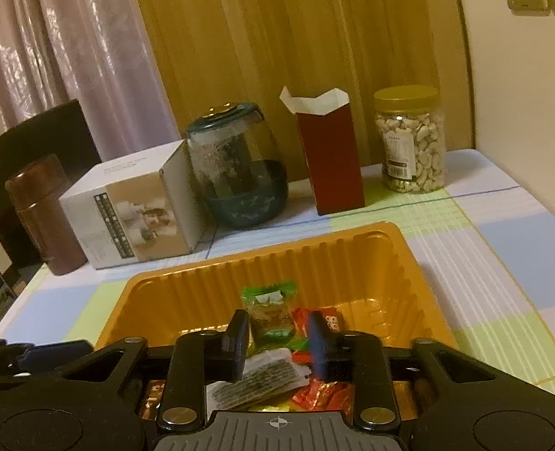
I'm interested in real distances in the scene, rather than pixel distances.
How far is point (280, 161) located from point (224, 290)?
8.76 inches

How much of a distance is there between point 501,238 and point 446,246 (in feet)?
0.23

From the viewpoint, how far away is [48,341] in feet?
1.19

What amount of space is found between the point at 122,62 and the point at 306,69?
112.7 cm

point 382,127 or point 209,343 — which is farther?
point 382,127

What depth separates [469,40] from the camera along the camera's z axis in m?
0.43

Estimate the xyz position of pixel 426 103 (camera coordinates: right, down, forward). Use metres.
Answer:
(0.193, -0.161, 0.390)

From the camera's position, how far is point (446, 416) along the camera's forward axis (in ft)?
0.17

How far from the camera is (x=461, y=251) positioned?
12.90 inches

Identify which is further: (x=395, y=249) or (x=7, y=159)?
(x=7, y=159)

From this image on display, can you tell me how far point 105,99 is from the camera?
132.5 centimetres

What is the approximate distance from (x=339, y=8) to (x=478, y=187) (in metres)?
0.34

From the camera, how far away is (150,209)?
433 mm

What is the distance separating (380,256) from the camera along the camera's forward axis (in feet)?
0.95

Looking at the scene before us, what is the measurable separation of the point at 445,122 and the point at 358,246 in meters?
0.37

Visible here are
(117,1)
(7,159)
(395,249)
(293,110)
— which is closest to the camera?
(395,249)

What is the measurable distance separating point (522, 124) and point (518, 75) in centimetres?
7.0

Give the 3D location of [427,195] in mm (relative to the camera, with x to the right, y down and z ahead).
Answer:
(208, -42, 435)

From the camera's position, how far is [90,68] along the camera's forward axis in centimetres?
124.7

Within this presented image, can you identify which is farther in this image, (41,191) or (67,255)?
(67,255)

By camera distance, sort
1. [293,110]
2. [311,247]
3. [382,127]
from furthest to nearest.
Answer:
[382,127]
[293,110]
[311,247]

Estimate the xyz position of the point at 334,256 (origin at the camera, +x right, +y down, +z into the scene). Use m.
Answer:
(0.051, 0.028, 0.299)

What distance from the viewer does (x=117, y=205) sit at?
0.43 m
